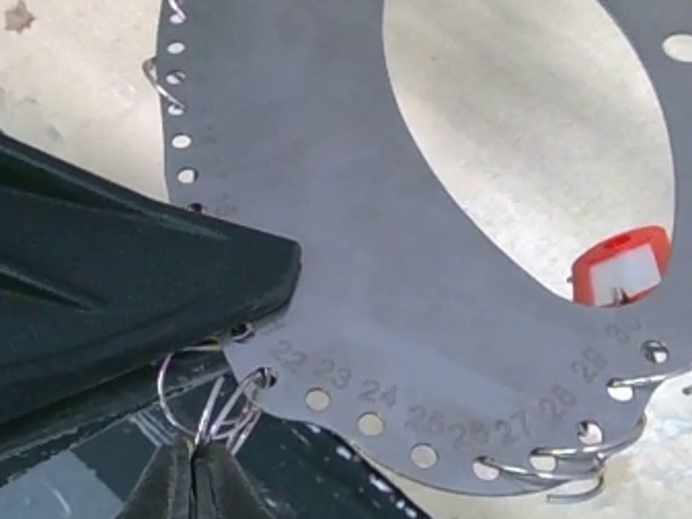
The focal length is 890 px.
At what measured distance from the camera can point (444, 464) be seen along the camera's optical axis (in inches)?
6.22

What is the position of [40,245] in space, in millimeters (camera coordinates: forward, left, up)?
(155, 55, 3)

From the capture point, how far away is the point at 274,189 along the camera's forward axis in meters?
0.180

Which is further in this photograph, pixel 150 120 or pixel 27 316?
pixel 150 120

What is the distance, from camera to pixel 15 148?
15.7 cm

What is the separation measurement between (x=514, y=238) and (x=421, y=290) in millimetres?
190

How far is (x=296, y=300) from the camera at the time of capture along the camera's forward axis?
166 mm

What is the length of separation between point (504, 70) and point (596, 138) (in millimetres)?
41

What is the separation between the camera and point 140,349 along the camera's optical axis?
0.147m

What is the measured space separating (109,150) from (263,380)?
0.872 feet

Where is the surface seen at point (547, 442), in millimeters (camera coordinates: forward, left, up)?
(160, -34, -31)

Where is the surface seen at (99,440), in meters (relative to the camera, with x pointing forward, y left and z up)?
(0.441, 0.125, -0.092)

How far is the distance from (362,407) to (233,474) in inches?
1.97

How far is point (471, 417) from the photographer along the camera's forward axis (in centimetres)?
16.2

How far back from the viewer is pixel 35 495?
0.467 meters

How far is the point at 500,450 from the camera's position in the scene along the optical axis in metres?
0.159

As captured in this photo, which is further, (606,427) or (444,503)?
(444,503)

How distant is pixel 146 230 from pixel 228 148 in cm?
3.2

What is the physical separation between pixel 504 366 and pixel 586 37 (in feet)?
0.636

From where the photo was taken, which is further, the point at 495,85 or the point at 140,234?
the point at 495,85

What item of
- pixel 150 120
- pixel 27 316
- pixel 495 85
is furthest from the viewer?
pixel 150 120

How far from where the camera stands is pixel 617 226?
34.1 centimetres

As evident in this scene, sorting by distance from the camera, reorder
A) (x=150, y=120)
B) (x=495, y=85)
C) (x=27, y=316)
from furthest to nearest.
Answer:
(x=150, y=120)
(x=495, y=85)
(x=27, y=316)
